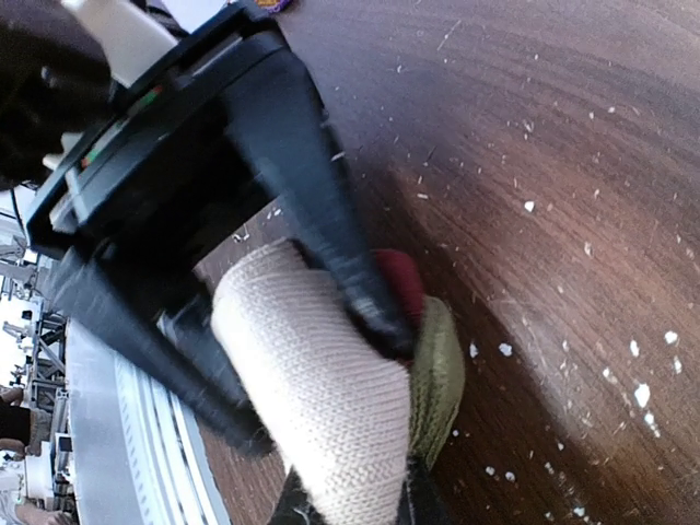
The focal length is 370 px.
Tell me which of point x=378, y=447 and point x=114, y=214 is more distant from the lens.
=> point x=114, y=214
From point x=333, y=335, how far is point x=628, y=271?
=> 76 mm
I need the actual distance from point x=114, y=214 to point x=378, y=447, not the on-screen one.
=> 89 mm
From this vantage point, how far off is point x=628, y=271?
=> 77 mm
